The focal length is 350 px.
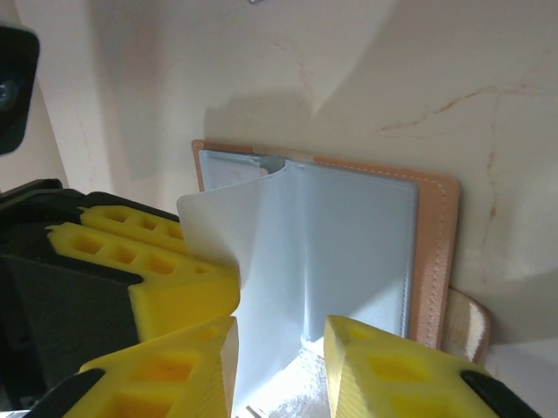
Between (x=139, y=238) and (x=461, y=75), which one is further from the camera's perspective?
(x=139, y=238)

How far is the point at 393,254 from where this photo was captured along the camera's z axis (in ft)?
0.393

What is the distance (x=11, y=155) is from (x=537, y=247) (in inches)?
28.30

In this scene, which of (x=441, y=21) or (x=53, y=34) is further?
(x=53, y=34)

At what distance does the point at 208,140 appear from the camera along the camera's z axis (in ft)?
0.687

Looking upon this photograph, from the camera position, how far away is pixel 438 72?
10.1 centimetres

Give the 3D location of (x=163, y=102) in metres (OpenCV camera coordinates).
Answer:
(-0.081, -0.075, 0.241)

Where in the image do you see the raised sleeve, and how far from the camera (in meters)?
[286,254], 0.150 meters

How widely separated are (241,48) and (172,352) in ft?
0.463

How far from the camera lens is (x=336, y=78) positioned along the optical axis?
12.8 centimetres

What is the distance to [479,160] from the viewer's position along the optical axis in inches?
3.90

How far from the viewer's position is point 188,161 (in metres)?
0.237

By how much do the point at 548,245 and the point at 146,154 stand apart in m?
0.279

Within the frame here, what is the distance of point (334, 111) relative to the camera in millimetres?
133

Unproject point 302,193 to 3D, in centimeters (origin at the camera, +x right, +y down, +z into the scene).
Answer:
(1.0, -0.6, 14.6)

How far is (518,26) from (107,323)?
135 mm

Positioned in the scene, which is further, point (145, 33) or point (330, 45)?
point (145, 33)

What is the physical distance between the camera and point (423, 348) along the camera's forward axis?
72mm
